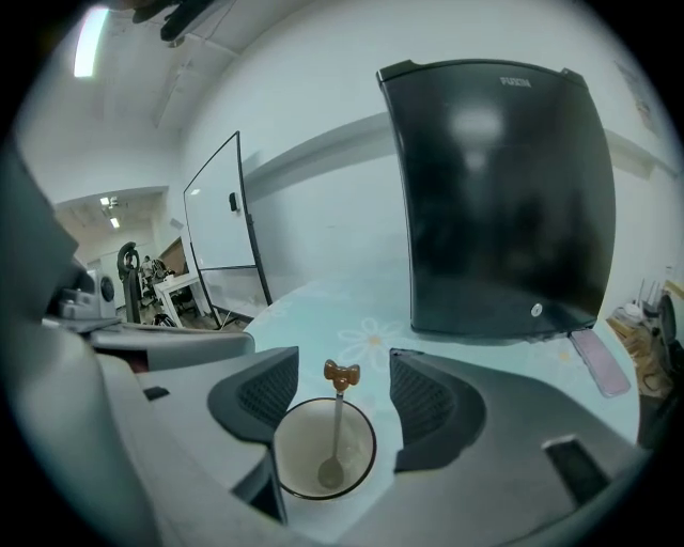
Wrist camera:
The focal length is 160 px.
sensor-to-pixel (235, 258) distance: 0.997 metres
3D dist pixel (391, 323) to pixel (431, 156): 0.314 metres
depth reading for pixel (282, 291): 1.331 metres
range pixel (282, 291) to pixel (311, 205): 0.759 metres
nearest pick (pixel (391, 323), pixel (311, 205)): pixel (391, 323)
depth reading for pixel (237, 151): 0.733 metres
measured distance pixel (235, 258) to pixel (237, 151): 0.692 metres
